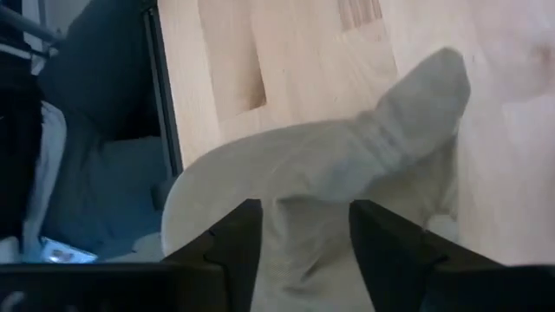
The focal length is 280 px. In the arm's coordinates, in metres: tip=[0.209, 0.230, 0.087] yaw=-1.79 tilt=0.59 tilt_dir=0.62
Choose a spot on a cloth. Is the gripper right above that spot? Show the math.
Cloth: pixel (375, 156)
Spot straight below the gripper: (335, 197)
Error right in the image ≈ 0.019 m
Error up in the image ≈ 0.021 m
Image right, in the arm's axes = (cos(yaw), sin(yaw)) = (cos(-1.79), sin(-1.79)) = (-0.217, -0.976)
Image up, in the arm's axes = (-sin(yaw), cos(yaw)) = (0.976, -0.217)
Move = error right × image right + error up × image up = 0.019 × (-0.217, -0.976) + 0.021 × (0.976, -0.217) = (0.016, -0.023) m
Target = tip + move = (0.209, 0.230) + (0.016, -0.023) = (0.225, 0.207) m
Length of the move = √(0.016² + (-0.023)²) = 0.028 m
Lined up (within 0.02 m)? 0.028 ≥ 0.02, so no
